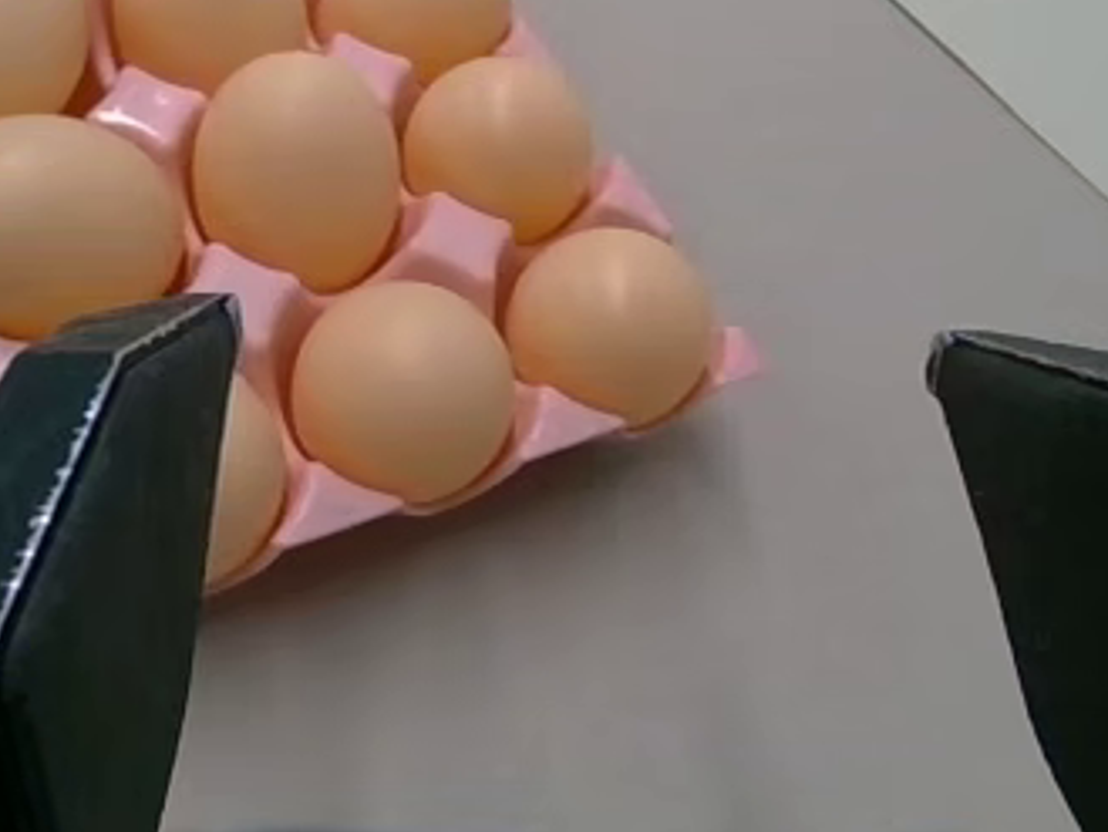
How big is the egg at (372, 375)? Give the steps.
True size ≈ 3.9 cm
Endpoints: (299, 349), (508, 425)
Apparent size = √((508 - 299)² + (425 - 349)²) = 222 px
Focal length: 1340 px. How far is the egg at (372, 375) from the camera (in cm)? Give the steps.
Depth = focal length · true size / apparent size = 1340 · 3.9 / 222 = 23.5 cm
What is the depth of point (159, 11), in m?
0.273
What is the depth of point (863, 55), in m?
0.388
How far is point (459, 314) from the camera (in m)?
0.233
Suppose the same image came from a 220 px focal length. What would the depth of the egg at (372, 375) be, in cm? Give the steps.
Depth = focal length · true size / apparent size = 220 · 3.9 / 222 = 3.9 cm
